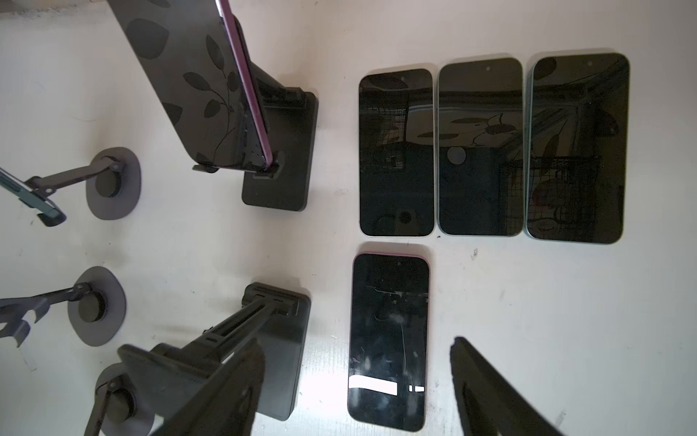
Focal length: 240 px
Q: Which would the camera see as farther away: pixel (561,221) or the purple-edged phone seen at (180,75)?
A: That would be pixel (561,221).
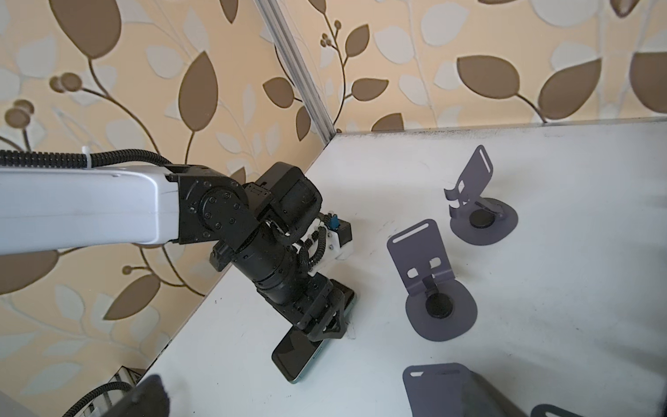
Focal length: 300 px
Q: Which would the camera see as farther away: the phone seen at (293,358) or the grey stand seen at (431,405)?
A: That would be the phone.
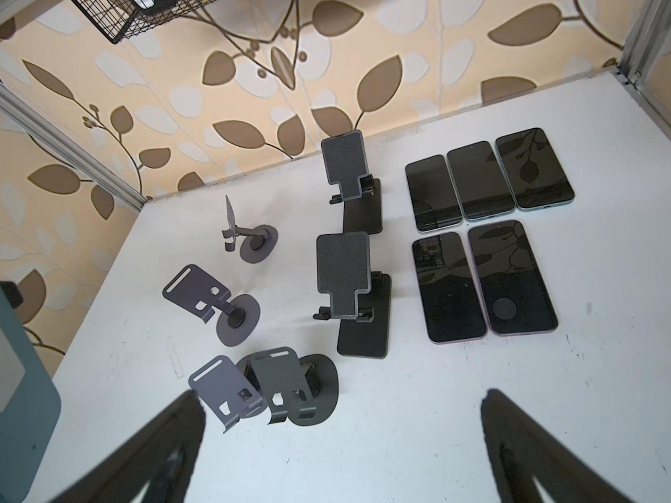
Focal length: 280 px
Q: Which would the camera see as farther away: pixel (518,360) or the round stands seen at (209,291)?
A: That would be the round stands seen at (209,291).
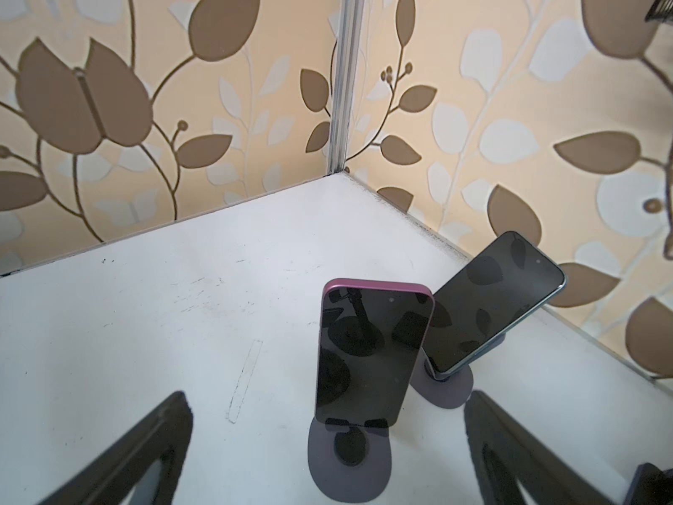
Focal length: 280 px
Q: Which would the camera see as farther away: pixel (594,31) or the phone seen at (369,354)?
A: That would be pixel (594,31).
